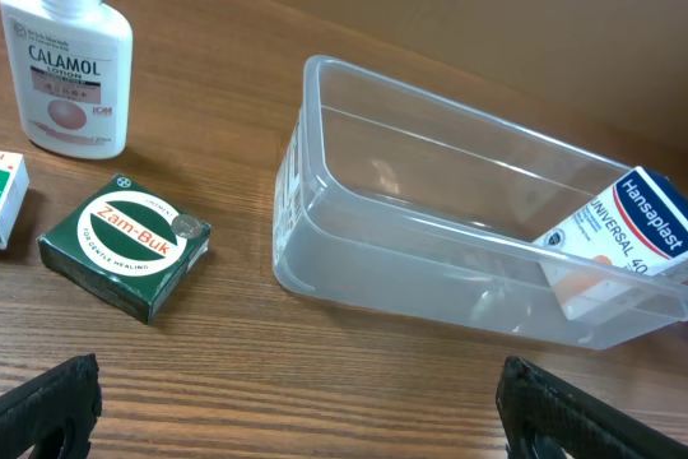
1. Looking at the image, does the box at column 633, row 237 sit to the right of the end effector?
yep
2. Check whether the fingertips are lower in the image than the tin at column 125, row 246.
Yep.
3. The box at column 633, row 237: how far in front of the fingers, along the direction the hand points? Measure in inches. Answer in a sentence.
Along the tool axis, the box at column 633, row 237 sits beyond the tool tip by 8.4 in.
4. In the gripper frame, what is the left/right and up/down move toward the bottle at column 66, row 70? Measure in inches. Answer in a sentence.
The lateral and vertical move bringing the gripper in line with the bottle at column 66, row 70 is 5.0 in left and 2.1 in up.
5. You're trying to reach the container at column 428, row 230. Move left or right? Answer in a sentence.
In this image, the container at column 428, row 230 sits on the gripper's right.
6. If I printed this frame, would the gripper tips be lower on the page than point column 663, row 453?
Nope.
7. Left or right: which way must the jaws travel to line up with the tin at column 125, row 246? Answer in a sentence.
The tin at column 125, row 246 is positioned to the gripper's left.
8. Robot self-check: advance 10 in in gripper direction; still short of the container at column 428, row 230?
nope
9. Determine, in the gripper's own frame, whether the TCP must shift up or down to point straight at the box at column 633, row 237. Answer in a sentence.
For pointing at the box at column 633, row 237, the required vertical shift in the end effector's frame is down.
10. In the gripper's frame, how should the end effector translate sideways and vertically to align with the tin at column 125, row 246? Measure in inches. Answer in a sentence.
In the gripper's frame, pointing the fingers straight at the tin at column 125, row 246 calls for a shift of 3.6 in left and 1.2 in down.
